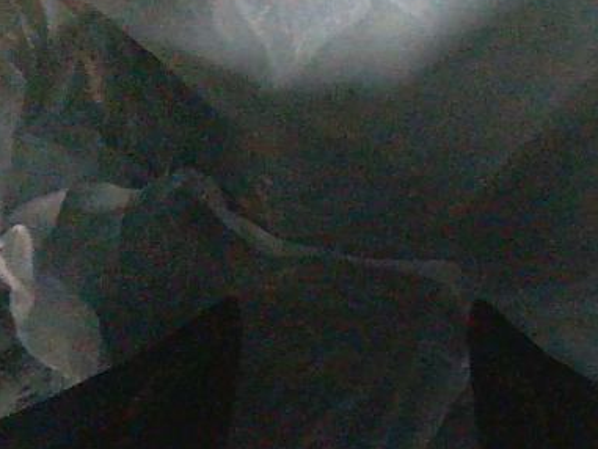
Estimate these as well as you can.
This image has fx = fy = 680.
Tell me the distance from the camera to the spot at pixel (32, 82). 0.112 m
Okay, the spot at pixel (572, 404) versus the spot at pixel (159, 217): which one's closer to the camera? the spot at pixel (572, 404)
Is the spot at pixel (104, 182) located more distant from the camera compared to the spot at pixel (528, 399)? (yes/no) yes
How long would a straight line from the spot at pixel (159, 217) to the spot at pixel (137, 209) be? 0.006 m
Please tell me the depth of the spot at pixel (74, 379) as seen from the camera. 0.112 m
The spot at pixel (137, 209) — depth? 0.125 m
